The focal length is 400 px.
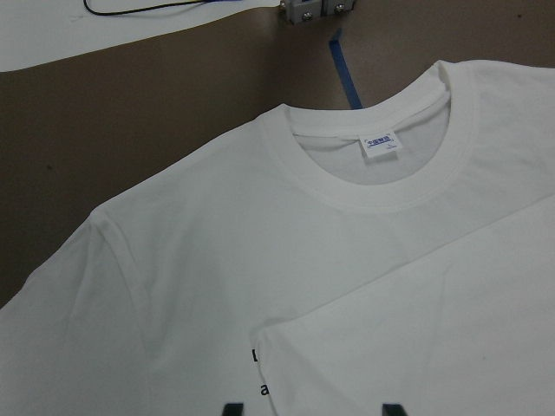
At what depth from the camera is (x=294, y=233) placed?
32.0 cm

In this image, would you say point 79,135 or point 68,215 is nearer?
point 68,215

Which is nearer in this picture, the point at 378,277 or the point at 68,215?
the point at 378,277

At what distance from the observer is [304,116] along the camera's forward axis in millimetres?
357

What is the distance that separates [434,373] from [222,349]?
15.0 centimetres

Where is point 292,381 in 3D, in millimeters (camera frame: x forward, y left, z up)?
(281, -10, -123)

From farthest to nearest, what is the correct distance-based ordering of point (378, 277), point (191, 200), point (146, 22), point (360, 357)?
point (146, 22), point (191, 200), point (378, 277), point (360, 357)

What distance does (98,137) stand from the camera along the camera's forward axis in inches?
14.13

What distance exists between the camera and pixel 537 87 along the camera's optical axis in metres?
0.359

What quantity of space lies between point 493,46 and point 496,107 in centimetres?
6.9

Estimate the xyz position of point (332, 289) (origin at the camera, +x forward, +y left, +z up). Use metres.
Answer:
(0.303, -0.041, -0.063)

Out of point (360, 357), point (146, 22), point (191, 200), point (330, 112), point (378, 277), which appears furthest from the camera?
point (146, 22)

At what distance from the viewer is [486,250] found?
30.9 cm

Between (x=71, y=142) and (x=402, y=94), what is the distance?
0.984 ft

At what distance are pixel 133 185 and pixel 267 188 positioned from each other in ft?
0.373

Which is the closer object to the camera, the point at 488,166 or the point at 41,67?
the point at 488,166

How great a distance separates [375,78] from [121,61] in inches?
9.54

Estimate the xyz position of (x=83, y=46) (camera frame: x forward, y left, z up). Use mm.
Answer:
(530, 258, 213)

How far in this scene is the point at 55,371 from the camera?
0.291 metres

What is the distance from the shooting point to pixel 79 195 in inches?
13.38

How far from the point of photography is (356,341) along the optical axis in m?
0.289

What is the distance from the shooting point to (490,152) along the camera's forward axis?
0.339 m

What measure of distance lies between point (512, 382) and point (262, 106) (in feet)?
0.953
